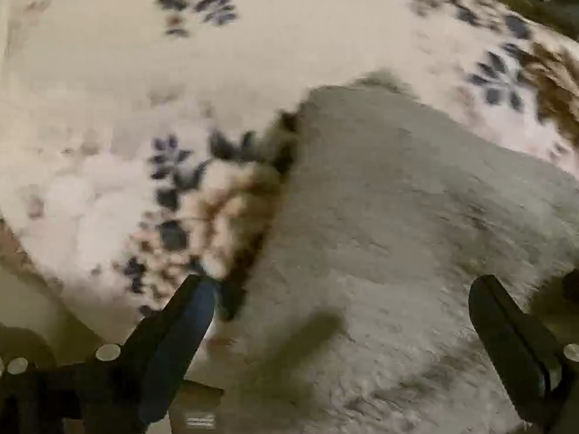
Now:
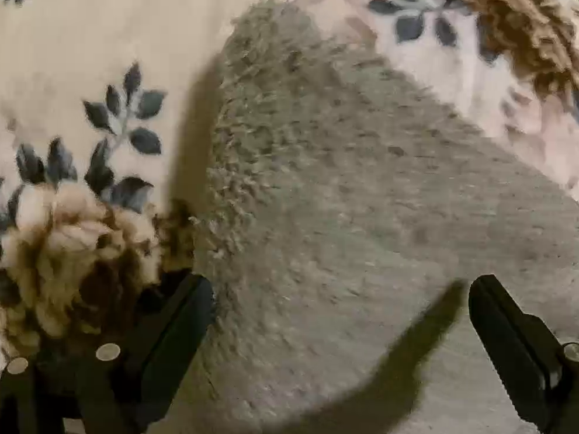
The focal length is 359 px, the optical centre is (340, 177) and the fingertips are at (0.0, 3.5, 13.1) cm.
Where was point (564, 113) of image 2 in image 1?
out of view
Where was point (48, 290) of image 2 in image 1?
[220, 241]
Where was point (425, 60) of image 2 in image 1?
[502, 118]
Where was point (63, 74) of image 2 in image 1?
[265, 86]
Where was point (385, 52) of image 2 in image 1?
[478, 111]
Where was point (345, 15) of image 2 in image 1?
[455, 84]
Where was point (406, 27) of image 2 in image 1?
[491, 95]
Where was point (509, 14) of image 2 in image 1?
[557, 90]
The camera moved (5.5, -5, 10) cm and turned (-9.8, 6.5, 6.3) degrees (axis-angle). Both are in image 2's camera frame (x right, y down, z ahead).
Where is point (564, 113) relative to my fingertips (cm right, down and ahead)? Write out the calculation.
Same point in image 1: out of view, so can't triangulate
Depth ≈ 25.4 cm
Right of the camera ≈ 18.8 cm
Down from the camera ≈ -5.4 cm
Offset = (right, down, depth) - fingertips = (18.8, -5.4, 25.4) - (0.0, 3.5, 13.1) = (18.8, -8.9, 12.3) cm
Between the fingers? no
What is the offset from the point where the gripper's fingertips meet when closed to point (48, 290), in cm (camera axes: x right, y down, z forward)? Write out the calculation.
Same point in image 1: (220, 241)
Lens distortion: too large to triangulate
Depth ≈ 15.0 cm
Right of the camera ≈ -17.2 cm
Down from the camera ≈ 6.7 cm
Offset = (right, down, depth) - fingertips = (-17.2, 6.7, 15.0) - (0.0, 3.5, 13.1) = (-17.2, 3.2, 1.9) cm
Between the fingers? no
